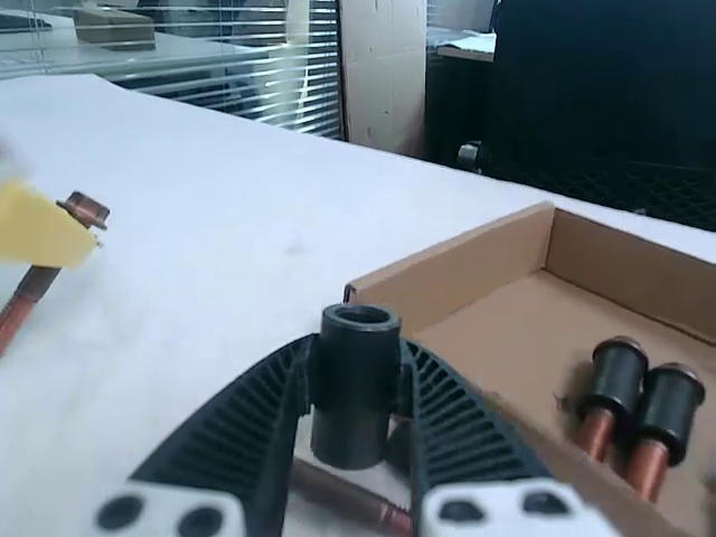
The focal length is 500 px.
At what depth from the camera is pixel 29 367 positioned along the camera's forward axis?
0.687ft

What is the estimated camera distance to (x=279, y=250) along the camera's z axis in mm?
305

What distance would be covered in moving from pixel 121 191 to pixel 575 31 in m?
0.561

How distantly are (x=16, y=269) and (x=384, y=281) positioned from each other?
204 mm

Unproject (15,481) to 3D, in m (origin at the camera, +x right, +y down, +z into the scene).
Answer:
(-0.118, 0.070, 0.166)

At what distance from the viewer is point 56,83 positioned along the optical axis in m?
0.641

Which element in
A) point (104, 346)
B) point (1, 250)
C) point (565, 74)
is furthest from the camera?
point (565, 74)

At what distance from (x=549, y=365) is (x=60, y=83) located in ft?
2.256

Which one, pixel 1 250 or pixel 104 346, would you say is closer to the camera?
pixel 1 250

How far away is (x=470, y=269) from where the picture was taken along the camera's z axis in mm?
261

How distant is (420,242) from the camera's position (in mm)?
328

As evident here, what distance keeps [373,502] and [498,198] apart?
0.299 metres

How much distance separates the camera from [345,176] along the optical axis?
423 millimetres

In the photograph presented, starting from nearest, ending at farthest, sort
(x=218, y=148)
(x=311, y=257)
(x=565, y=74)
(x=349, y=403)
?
(x=349, y=403)
(x=311, y=257)
(x=218, y=148)
(x=565, y=74)

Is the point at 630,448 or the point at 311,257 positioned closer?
the point at 630,448

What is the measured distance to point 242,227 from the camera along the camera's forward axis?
32.6 cm

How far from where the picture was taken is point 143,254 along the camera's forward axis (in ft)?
0.950

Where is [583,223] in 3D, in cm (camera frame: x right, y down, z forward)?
(12.2, -2.6, 29.0)

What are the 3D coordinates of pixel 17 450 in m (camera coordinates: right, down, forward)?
(-0.124, 0.064, 0.176)

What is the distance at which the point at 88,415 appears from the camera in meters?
0.191

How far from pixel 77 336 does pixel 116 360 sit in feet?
0.091

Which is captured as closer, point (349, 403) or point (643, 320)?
point (349, 403)

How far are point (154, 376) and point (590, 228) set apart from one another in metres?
0.238
